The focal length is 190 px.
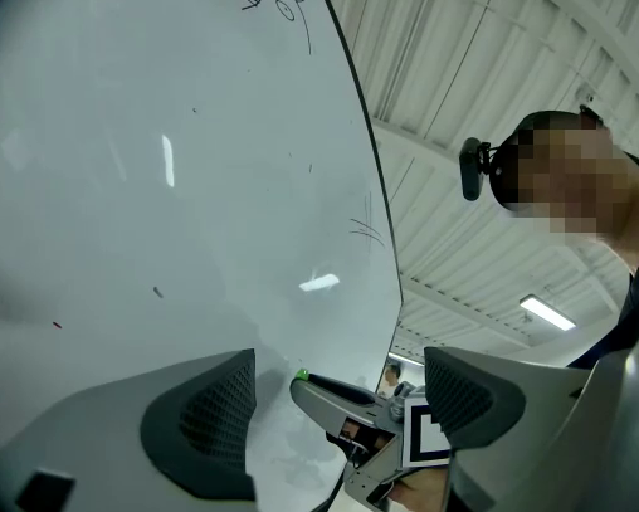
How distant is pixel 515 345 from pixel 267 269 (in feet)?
15.70

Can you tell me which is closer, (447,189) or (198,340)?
(198,340)

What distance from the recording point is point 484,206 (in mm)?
1346

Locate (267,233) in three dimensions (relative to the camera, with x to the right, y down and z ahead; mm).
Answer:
(-55, -24, 197)

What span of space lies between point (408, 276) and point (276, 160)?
2808 millimetres

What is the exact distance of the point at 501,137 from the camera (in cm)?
90.2

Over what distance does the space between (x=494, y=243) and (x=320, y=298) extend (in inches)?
88.42

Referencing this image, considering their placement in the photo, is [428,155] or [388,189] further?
[388,189]

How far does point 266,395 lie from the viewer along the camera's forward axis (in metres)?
0.20

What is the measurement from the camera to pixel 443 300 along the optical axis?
2516 millimetres

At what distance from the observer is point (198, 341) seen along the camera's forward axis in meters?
0.14

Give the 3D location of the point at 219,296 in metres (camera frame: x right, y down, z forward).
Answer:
(-0.088, 0.035, 0.158)

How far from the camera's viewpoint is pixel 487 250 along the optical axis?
1636 mm

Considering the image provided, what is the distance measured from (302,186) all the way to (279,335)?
18.5 centimetres

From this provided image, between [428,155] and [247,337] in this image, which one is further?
[428,155]

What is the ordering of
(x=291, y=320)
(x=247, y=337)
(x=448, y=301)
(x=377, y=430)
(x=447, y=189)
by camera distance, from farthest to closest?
(x=448, y=301)
(x=447, y=189)
(x=291, y=320)
(x=247, y=337)
(x=377, y=430)

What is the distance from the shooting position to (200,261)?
144 millimetres

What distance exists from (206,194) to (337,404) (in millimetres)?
227

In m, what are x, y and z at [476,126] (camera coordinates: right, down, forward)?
(1.130, -0.990, 0.964)

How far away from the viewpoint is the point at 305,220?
0.24 meters

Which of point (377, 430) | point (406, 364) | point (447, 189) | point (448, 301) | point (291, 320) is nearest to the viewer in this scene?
point (377, 430)

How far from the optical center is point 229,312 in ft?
0.55

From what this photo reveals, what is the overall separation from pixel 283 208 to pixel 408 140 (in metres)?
1.44
